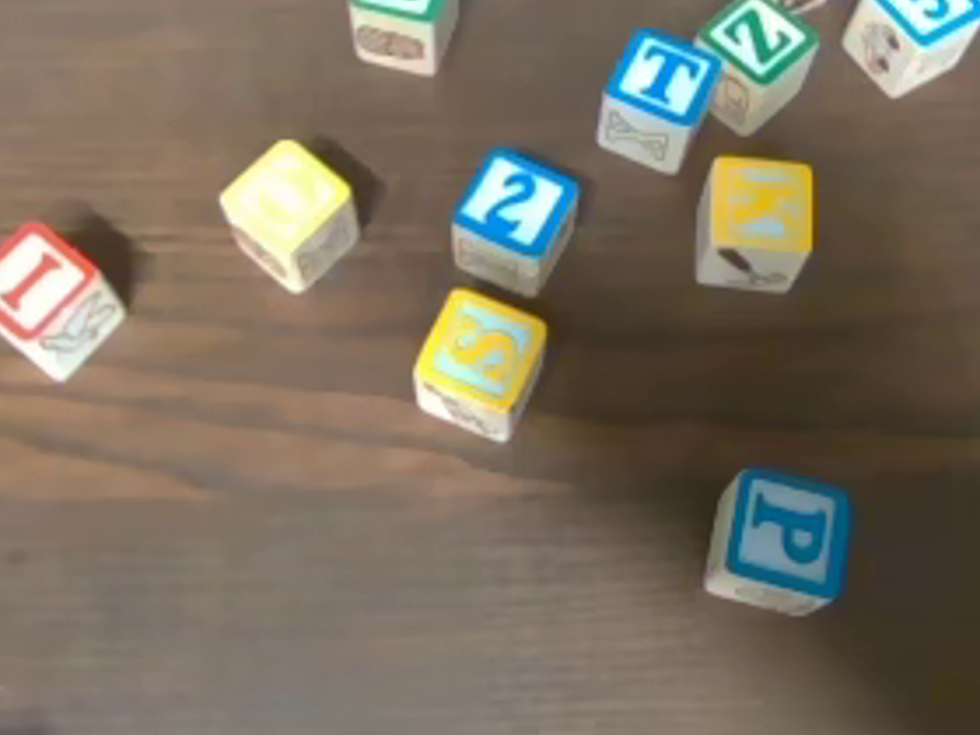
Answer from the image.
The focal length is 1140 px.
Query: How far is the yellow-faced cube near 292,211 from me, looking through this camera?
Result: 13.4 inches.
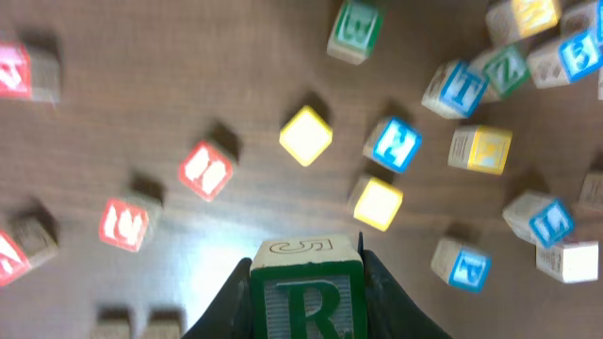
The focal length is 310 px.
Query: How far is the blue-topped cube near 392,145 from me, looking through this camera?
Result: 9.1 inches.
